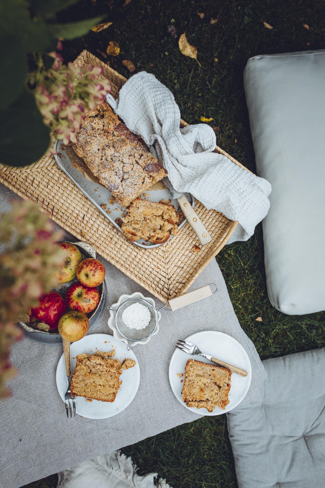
Give me the range from the camera to the grey ceramic bowl seen at (x=60, y=289). I need it in mm. Format: JSON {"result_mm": 736}
Depth to the small metal sieve seen at (x=153, y=312), please. I need it in mm. Format: JSON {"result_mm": 741}
Please compute the straight-line distance between the spot at pixel (x=323, y=187) and the small metal sieve seen at (x=153, y=312). I need it in mm. Format: JSON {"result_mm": 455}
what is distance of the white waffle-weave towel seen at (x=191, y=154) to the camera
I need it in mm. Format: JSON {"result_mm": 761}
How far into the scene is the apple crumble cake loaf seen at (x=116, y=155), counting from the camera, in mm? Format: JSON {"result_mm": 770}
What is the Euclidean distance between the apple crumble cake loaf seen at (x=116, y=155) and the white waffle-weave towel seen at (x=191, y=154), in mm? Format: JSON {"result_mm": 159}
is the metal serving tray seen at (x=106, y=195) further away than 1700 mm from cam
Format: JSON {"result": false}
need distance the white ceramic plate seen at (x=125, y=376) to the grey ceramic bowl seen at (x=60, y=289)
I need it in mm. Format: JSON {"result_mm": 221}
